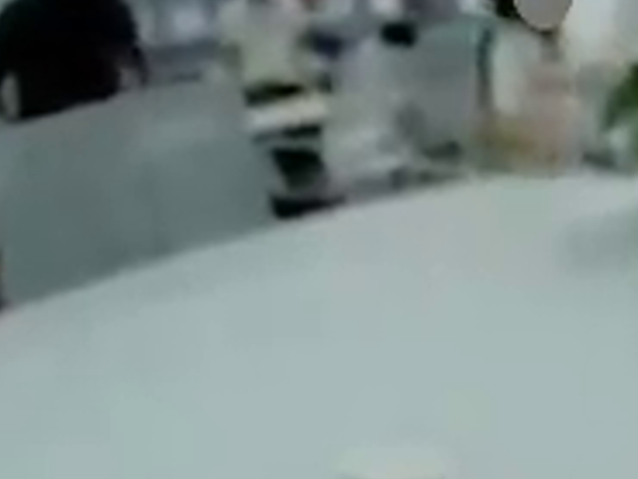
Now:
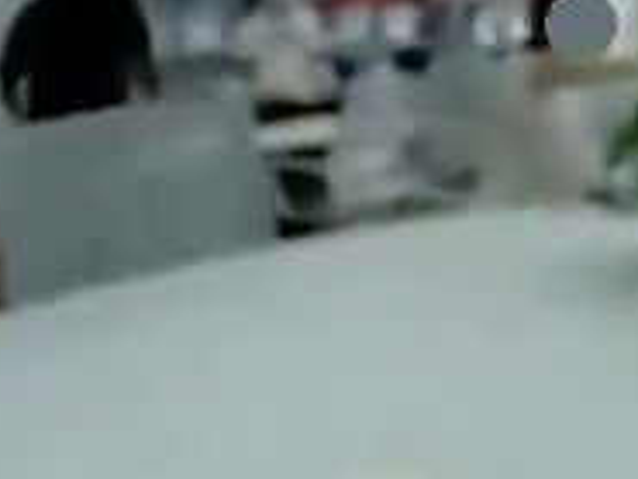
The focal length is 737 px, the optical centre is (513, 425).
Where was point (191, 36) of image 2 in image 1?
[175, 23]
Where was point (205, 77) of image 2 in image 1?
[192, 63]
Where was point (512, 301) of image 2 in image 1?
[513, 269]
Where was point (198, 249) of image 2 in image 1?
[196, 236]
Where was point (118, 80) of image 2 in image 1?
[107, 72]
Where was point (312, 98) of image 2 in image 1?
[298, 79]
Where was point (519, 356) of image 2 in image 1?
[522, 324]
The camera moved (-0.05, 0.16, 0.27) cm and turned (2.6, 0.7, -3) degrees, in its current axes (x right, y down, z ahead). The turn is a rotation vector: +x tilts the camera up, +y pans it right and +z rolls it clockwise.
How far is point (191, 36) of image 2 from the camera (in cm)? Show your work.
Match in image 1: (175, 23)
Lens distortion: too large to triangulate
Estimated depth ≈ 410.7 cm
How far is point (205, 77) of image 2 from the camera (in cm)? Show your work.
Match in image 1: (192, 63)
Lens distortion: too large to triangulate
Estimated depth ≈ 426.6 cm
